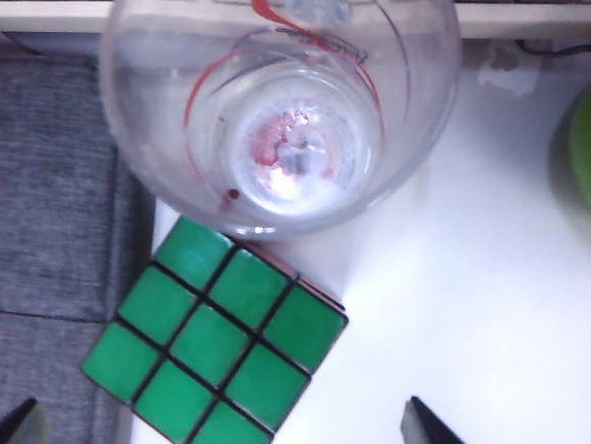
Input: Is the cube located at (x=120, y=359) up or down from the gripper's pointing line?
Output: It's down in the gripper's frame.
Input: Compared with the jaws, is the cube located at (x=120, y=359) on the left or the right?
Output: It's left for the cube located at (x=120, y=359).
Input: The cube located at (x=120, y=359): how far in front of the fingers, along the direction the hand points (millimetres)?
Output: Around 54mm to go.
